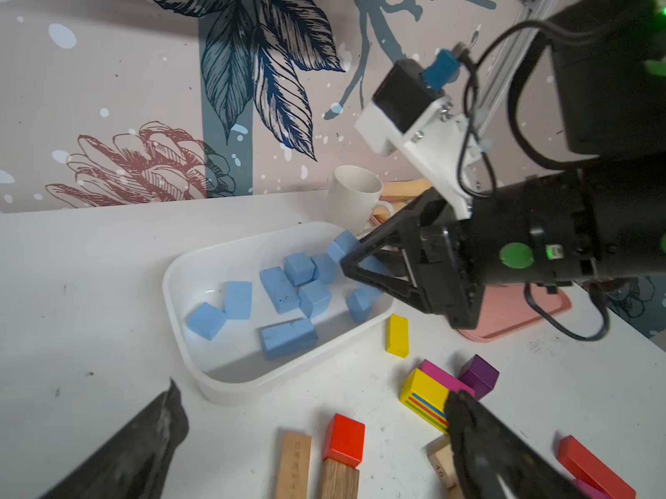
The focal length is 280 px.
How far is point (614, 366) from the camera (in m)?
0.415
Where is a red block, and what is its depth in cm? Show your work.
Pixel: (342, 448)
Endpoints: (326, 435), (363, 445)
Span in pixels = √((363 - 326)² + (445 - 435)²) = 38 px
True span ≈ 3.3 cm
Depth = focal length × true span / span in pixels = 280 × 3.3 / 38 = 24.3 cm
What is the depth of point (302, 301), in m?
0.359
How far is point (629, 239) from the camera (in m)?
0.126
